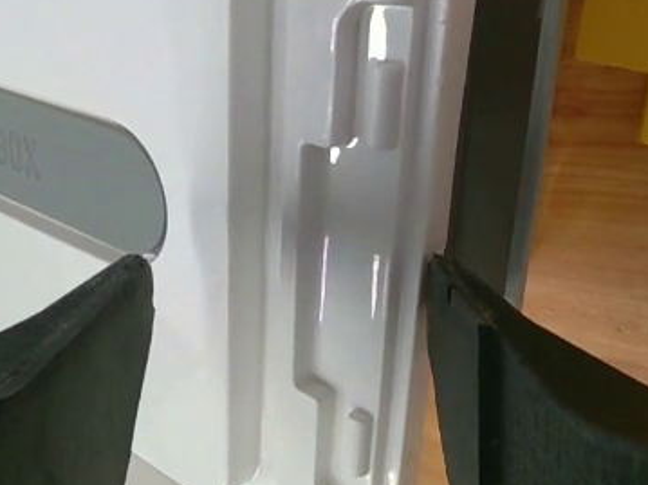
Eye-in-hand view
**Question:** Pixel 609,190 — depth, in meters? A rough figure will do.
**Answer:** 0.27m

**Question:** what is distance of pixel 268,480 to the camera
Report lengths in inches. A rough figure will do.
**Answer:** 8in

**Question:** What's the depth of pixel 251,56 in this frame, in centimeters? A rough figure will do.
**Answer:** 15cm

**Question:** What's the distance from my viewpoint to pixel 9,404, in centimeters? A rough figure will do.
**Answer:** 8cm

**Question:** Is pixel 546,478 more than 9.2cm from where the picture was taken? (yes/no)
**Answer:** no

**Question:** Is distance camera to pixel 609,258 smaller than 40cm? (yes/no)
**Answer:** yes

